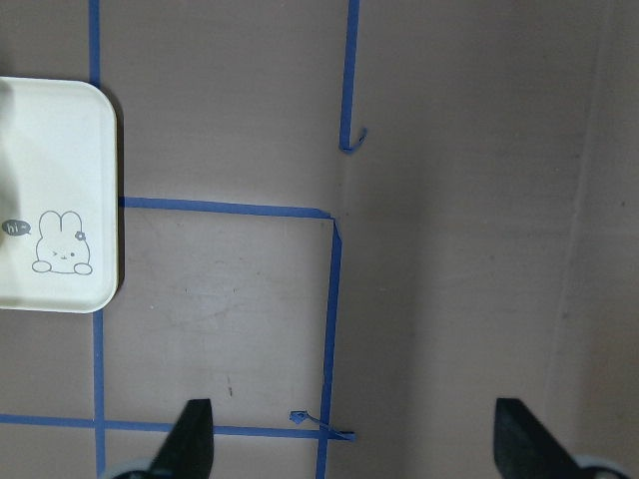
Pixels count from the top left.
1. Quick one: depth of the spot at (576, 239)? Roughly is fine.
Roughly 474 mm.
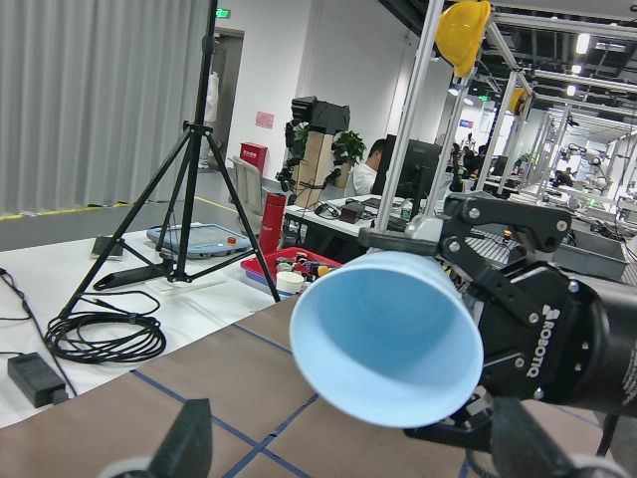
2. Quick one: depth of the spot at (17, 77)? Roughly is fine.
Roughly 3181 mm.
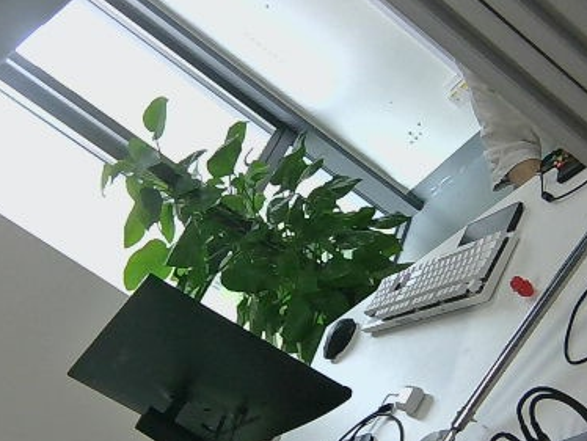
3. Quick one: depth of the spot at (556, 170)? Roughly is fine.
Roughly 1179 mm.
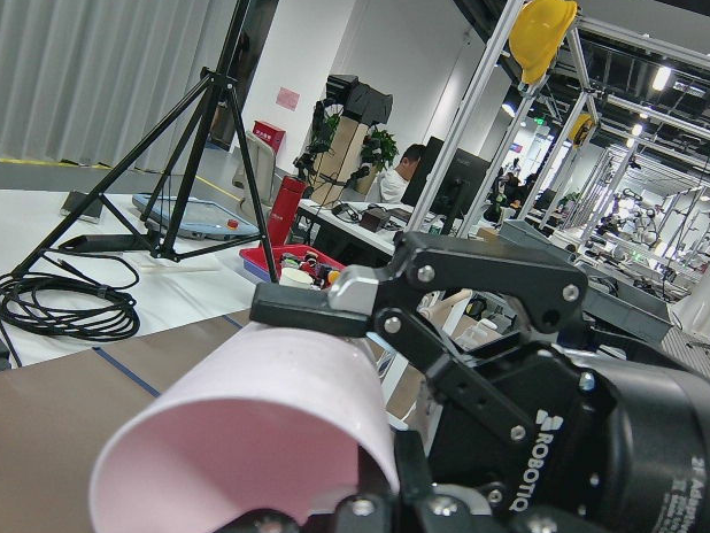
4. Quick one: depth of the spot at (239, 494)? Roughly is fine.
Roughly 176 mm.
